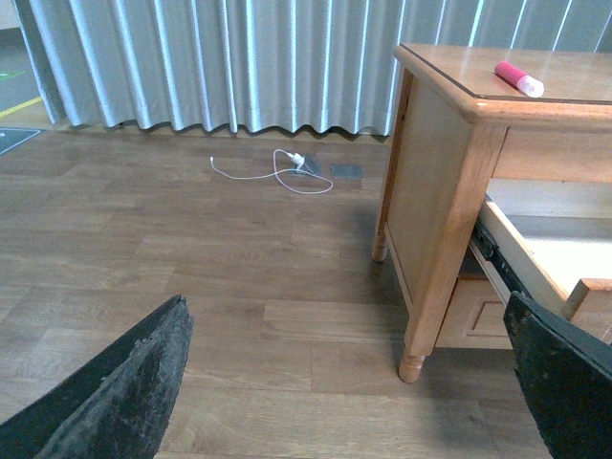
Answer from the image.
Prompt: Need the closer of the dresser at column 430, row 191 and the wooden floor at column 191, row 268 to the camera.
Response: the dresser

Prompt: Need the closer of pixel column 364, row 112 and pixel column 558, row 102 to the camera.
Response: pixel column 558, row 102

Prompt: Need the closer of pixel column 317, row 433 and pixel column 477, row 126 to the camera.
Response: pixel column 477, row 126

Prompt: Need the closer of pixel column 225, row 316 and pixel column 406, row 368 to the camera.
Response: pixel column 406, row 368

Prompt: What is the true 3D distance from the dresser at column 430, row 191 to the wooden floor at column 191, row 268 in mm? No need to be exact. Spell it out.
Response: six hundred twenty-eight millimetres

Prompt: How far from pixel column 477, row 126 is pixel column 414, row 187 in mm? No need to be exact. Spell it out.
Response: two hundred fifty-five millimetres

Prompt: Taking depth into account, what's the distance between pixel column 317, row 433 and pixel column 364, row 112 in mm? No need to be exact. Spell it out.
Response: one thousand four hundred ten millimetres

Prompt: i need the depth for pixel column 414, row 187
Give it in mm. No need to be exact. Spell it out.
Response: six hundred fifty-six millimetres

